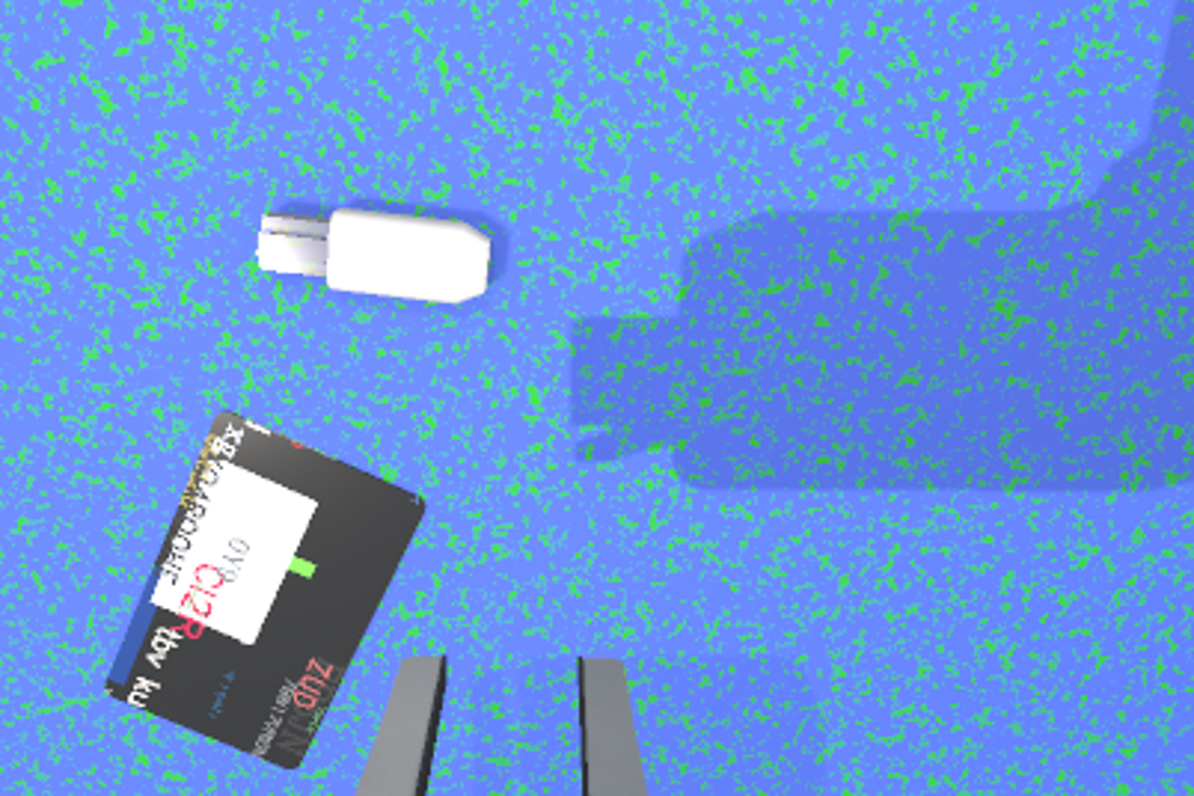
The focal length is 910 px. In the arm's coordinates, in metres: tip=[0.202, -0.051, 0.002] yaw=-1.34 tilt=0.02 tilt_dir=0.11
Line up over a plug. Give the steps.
Plug: pixel (378, 253)
Where the gripper would land: (525, 498)
Offset right in the image ≈ -0.030 m
Offset up in the image ≈ 0.061 m
Image right, in the arm's axes = (cos(yaw), sin(yaw)) = (cos(-1.34), sin(-1.34)) = (0.229, -0.973)
Image up, in the arm's axes = (-sin(yaw), cos(yaw)) = (0.973, 0.229)
Move = offset right × image right + offset up × image up = -0.030 × (0.229, -0.973) + 0.061 × (0.973, 0.229) = (0.052, 0.043) m
Goal = tip + move = (0.202, -0.051) + (0.052, 0.043) = (0.254, -0.008) m
Distance to move = √(0.052² + 0.043²) = 0.067 m
Lined up to begin with (within 0.02 m)? 0.067 ≥ 0.02, so no
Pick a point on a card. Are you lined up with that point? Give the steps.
Card: pixel (262, 592)
Where the gripper would land: (525, 498)
Offset right in the image ≈ -0.065 m
Offset up in the image ≈ -0.025 m
Image right, in the arm's axes = (cos(yaw), sin(yaw)) = (cos(-1.34), sin(-1.34)) = (0.229, -0.973)
Image up, in the arm's axes = (-sin(yaw), cos(yaw)) = (0.973, 0.229)
Move = offset right × image right + offset up × image up = -0.065 × (0.229, -0.973) + (-0.025) × (0.973, 0.229) = (-0.039, 0.058) m
Goal = tip + move = (0.202, -0.051) + (-0.039, 0.058) = (0.163, 0.007) m
Distance to move = √((-0.039)² + 0.058²) = 0.070 m
Lined up (within 0.02 m)? 0.070 ≥ 0.02, so no
